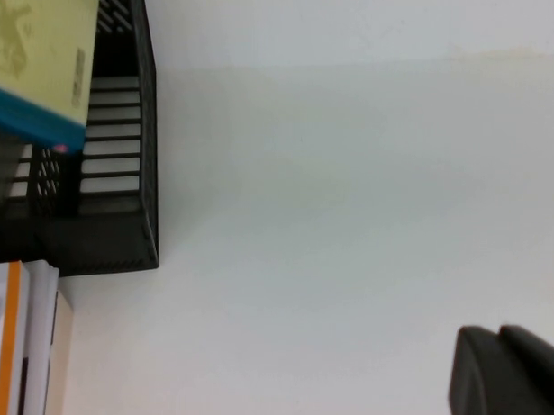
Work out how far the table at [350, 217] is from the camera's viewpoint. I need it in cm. about 53cm
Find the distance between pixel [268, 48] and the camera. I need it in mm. about 618mm
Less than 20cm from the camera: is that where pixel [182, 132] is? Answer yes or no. no
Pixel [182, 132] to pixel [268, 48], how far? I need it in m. about 0.14m
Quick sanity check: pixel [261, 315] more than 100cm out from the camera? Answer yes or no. no
